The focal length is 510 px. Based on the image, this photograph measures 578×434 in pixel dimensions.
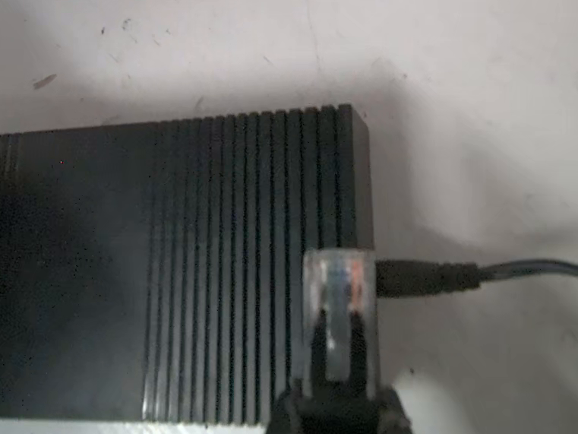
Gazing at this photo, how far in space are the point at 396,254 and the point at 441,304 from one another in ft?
0.053

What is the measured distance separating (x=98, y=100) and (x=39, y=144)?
0.030 metres

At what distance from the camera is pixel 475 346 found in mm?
133

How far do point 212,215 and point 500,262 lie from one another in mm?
73

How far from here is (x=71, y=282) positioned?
0.137 metres

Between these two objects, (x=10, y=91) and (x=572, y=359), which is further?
(x=10, y=91)

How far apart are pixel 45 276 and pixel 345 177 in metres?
0.079

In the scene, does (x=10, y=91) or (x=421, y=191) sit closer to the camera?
(x=421, y=191)

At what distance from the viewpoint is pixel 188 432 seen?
0.153 metres

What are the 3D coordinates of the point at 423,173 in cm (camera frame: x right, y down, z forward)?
(3.7, -1.2, 13.7)

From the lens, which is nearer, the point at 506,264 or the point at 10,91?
the point at 506,264

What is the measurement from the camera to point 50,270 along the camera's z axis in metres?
0.138

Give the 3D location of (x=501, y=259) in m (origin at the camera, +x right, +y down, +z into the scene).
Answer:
(0.055, 0.010, 0.131)

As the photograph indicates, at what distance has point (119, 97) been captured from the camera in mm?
163

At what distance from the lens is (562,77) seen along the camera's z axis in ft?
0.421

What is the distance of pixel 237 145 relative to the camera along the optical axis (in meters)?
0.125

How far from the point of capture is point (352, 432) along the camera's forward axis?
86 mm

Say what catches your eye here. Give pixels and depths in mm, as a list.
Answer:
- plug (338, 312): 84 mm
- switch (84, 272): 136 mm
